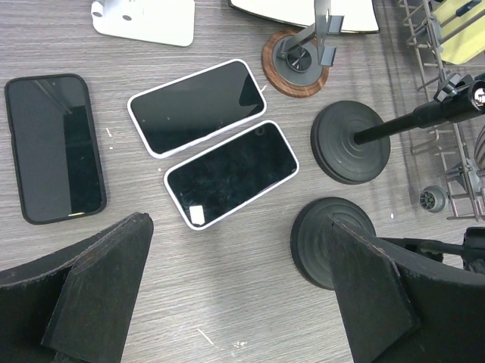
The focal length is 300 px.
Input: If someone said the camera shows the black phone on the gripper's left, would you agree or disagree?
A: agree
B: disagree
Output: A
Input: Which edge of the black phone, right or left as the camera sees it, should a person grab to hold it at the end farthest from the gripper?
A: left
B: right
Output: A
